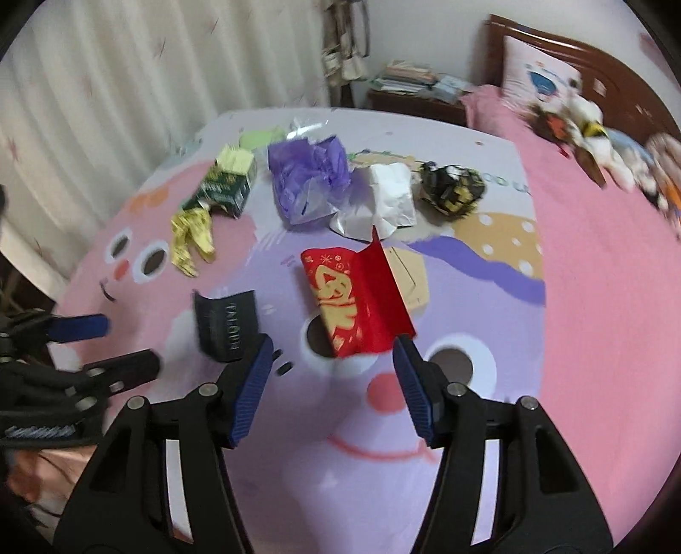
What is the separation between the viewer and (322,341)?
210mm

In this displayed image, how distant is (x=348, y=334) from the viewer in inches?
7.48

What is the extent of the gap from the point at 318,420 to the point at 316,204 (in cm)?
18.7

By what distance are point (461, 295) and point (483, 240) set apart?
0.257 feet

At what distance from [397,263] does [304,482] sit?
19.4cm

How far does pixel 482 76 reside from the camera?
101.7 centimetres

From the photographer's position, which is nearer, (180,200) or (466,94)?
(180,200)

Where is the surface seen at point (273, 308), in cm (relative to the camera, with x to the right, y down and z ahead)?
(-5.7, 3.8, 23.1)

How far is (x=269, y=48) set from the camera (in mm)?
609

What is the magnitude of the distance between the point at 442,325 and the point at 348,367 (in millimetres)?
86

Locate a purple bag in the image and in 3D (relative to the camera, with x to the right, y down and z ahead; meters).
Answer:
[308, 182], at (-0.028, -0.083, 0.248)

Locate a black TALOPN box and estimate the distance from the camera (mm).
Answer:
(228, 323), 218 mm

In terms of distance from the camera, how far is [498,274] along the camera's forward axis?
0.23 meters

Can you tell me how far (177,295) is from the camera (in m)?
0.25

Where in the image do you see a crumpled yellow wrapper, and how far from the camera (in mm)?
[189, 232], 258 mm

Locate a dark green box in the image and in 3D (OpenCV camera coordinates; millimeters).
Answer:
(228, 185), at (-132, -99, 289)

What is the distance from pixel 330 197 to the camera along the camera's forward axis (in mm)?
242

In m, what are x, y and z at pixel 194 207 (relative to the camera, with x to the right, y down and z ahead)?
(-0.169, -0.070, 0.273)

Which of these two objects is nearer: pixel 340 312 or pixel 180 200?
pixel 340 312

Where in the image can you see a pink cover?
(604, 265)

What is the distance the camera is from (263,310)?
23.1 cm

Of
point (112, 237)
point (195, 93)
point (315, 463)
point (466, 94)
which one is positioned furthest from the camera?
point (466, 94)
